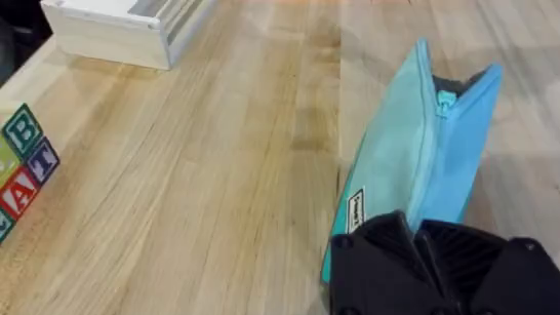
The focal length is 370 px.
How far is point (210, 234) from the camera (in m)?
0.28
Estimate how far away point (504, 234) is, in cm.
31.1
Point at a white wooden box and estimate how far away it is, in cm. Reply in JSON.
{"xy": [126, 31], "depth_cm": 36.5}
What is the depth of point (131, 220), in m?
0.28
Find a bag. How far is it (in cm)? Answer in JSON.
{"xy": [417, 155], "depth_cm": 22.1}
